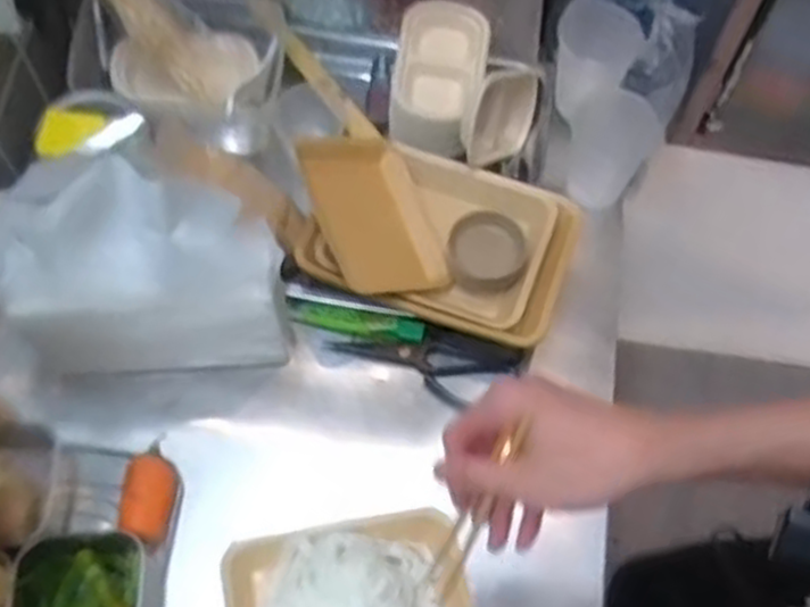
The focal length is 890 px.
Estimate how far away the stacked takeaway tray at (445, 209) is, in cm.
86.6
